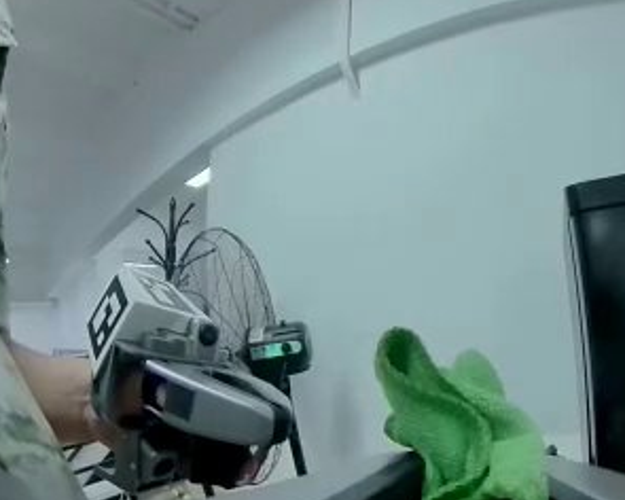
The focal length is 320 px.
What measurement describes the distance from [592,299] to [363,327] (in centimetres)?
96.2

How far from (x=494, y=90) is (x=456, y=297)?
28.04 inches

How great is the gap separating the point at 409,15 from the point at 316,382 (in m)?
1.513

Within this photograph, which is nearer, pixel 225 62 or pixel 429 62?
pixel 429 62

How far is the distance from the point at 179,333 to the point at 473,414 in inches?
9.70

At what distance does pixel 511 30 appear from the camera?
2.934 ft

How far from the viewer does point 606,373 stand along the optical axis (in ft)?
0.609

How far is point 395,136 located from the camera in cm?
115.3

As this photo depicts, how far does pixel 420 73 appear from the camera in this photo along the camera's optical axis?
3.679ft

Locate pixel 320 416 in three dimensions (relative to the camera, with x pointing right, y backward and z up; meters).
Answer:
(-0.002, -1.241, -0.668)

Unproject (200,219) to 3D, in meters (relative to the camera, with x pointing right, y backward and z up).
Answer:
(-0.719, -2.201, 0.199)

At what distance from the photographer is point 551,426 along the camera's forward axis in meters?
0.634

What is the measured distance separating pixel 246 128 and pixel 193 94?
2.682ft

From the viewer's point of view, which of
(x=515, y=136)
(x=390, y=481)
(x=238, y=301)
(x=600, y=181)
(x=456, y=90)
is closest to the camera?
(x=390, y=481)

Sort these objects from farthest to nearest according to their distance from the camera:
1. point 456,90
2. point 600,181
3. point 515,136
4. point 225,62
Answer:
point 225,62
point 456,90
point 515,136
point 600,181

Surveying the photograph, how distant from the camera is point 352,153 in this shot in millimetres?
1278

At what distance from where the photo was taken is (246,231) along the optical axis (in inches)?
66.41

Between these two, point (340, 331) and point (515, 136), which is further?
point (340, 331)

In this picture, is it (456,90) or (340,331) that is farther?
(340,331)

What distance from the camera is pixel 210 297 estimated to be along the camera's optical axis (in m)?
1.867

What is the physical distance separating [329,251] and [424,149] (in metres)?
0.524

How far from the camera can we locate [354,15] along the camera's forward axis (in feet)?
4.430

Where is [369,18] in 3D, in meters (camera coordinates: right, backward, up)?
(0.164, -1.285, 1.008)
